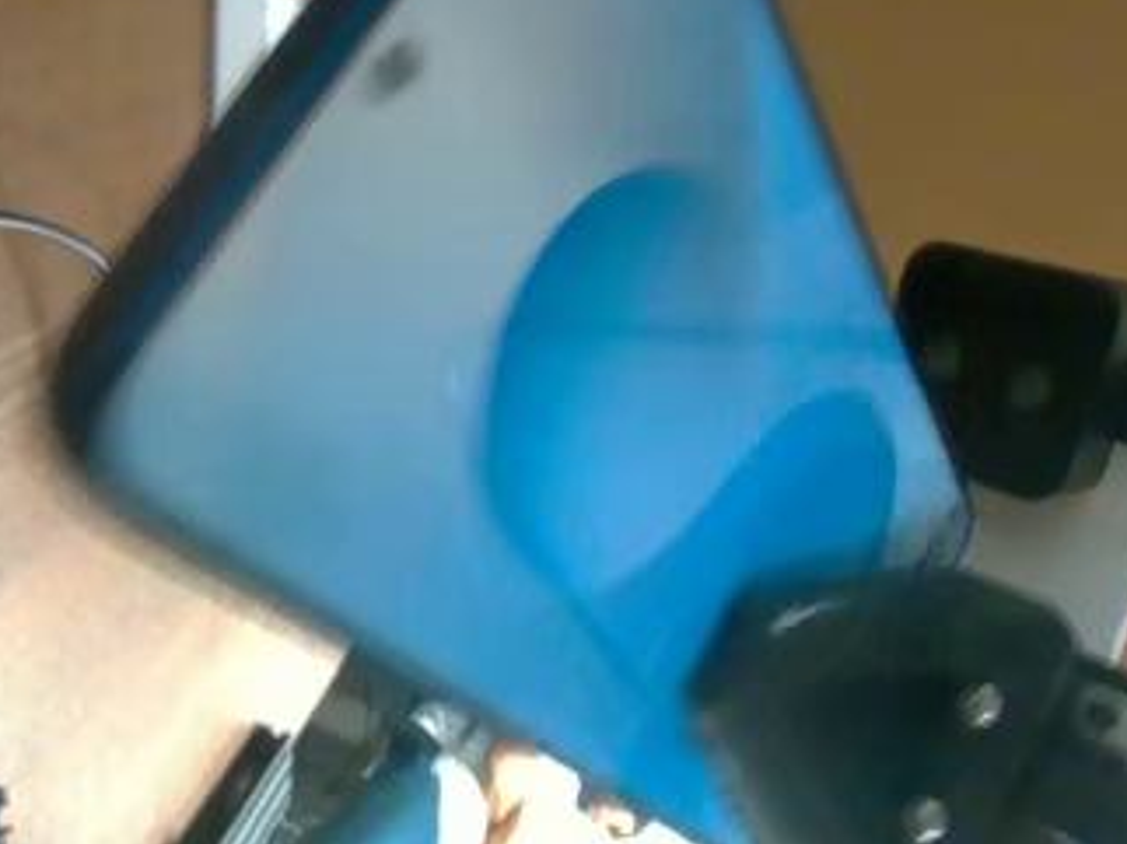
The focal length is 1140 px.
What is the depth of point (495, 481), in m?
0.108
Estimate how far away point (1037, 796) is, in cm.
18.6
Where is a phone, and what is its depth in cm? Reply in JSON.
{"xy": [484, 383], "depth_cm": 10.2}
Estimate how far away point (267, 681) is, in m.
0.701
